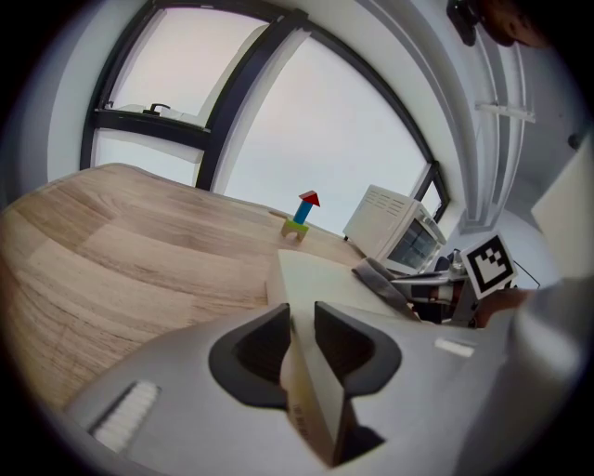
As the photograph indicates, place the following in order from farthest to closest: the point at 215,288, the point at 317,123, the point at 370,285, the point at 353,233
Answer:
the point at 317,123 → the point at 353,233 → the point at 370,285 → the point at 215,288

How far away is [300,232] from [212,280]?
0.833 ft

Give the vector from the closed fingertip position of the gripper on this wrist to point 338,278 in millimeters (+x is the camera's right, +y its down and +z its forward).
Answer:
(45, 4, 72)

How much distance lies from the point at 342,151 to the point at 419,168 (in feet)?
3.256

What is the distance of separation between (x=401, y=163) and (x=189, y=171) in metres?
1.530

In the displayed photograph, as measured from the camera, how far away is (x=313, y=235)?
0.477 meters

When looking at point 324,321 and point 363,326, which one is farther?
point 324,321

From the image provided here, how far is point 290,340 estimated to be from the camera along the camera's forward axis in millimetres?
101

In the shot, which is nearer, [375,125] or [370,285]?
[370,285]

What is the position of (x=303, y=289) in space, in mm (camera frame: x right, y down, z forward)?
(5, 55, 139)

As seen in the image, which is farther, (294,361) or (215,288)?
(215,288)

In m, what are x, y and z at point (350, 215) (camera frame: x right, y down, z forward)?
(0.402, -0.166, 1.053)

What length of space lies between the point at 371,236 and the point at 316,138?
2.112ft

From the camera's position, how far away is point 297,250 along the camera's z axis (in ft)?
1.085

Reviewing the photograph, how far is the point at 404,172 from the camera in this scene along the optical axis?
102.3cm

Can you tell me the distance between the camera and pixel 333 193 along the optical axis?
92.4 cm

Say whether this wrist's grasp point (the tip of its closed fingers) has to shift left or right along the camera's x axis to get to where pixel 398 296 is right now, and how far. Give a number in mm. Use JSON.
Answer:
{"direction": "right", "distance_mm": 146}

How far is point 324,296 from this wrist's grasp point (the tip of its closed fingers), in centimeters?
3.9

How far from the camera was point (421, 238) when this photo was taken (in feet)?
1.431

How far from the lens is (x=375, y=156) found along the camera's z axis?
0.873 m

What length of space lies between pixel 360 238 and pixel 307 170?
526 mm

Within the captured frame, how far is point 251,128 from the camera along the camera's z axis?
0.601 m

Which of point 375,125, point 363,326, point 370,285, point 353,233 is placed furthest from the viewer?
point 375,125

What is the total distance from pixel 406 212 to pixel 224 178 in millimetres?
851

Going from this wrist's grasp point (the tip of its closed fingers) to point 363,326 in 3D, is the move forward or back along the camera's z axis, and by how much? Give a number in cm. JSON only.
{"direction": "back", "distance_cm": 4.1}

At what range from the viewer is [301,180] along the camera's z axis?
2.687 ft

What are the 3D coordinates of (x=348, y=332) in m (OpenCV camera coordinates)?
(0.030, 0.058, 0.072)
